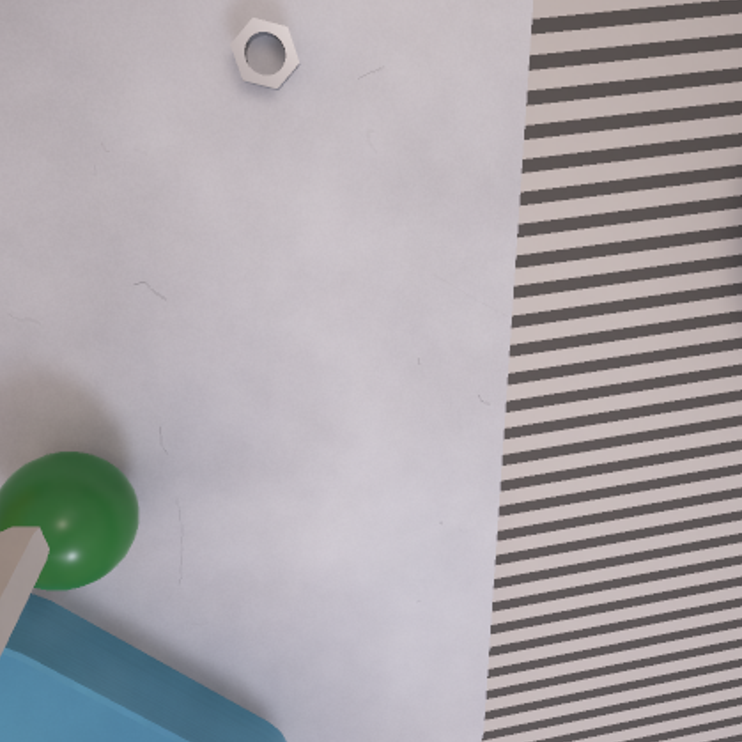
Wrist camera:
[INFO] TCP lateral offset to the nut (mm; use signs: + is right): -42
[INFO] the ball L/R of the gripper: left
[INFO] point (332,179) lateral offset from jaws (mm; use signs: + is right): -24
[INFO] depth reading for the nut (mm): 197
